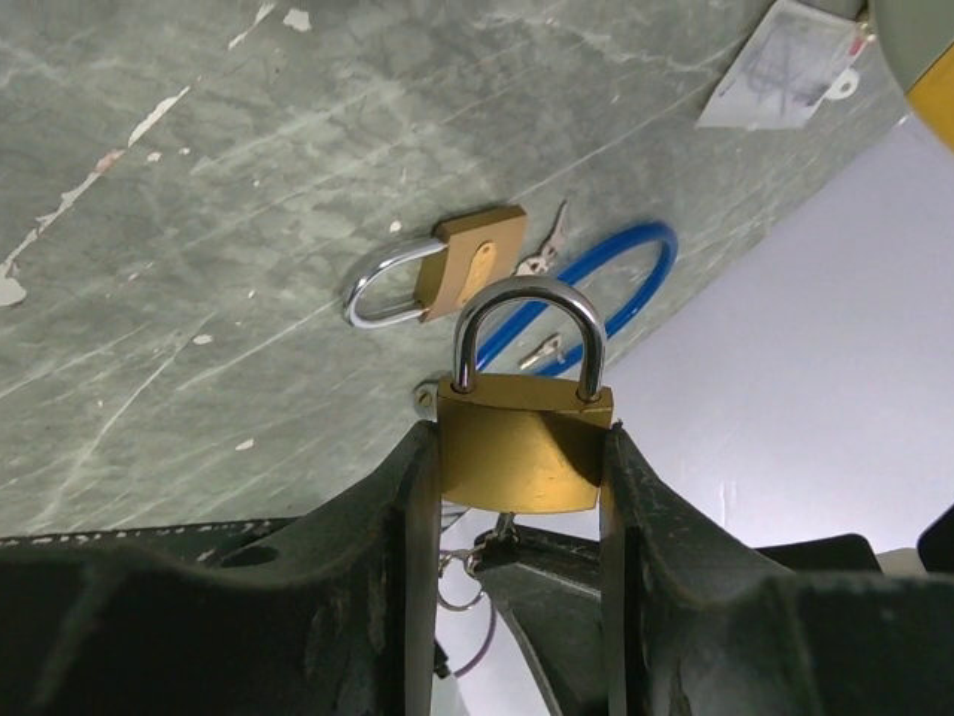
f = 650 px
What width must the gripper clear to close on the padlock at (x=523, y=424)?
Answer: Around 3.6 cm across.
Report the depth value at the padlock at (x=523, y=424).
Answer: I'd say 13.0 cm.
